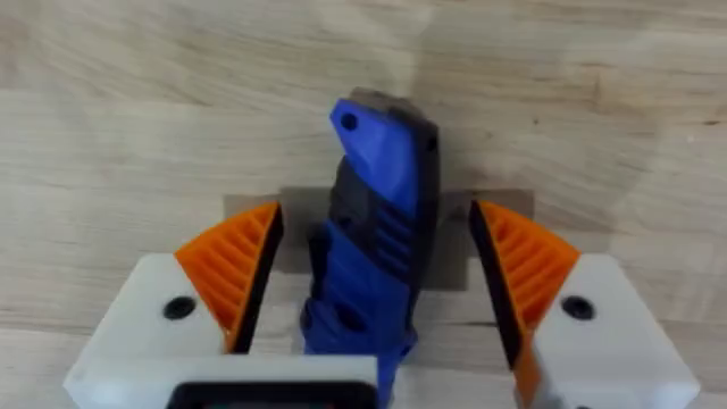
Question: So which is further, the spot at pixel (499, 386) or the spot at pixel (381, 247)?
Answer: the spot at pixel (499, 386)

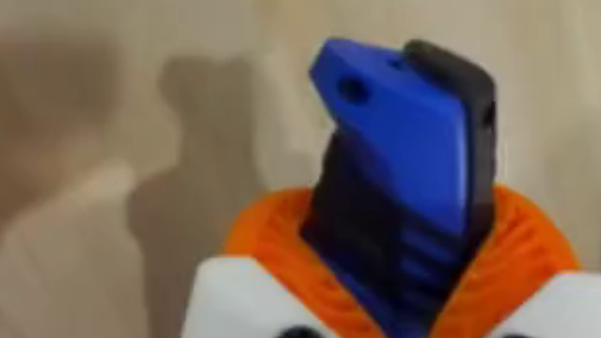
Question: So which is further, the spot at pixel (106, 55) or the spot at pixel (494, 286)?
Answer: the spot at pixel (106, 55)

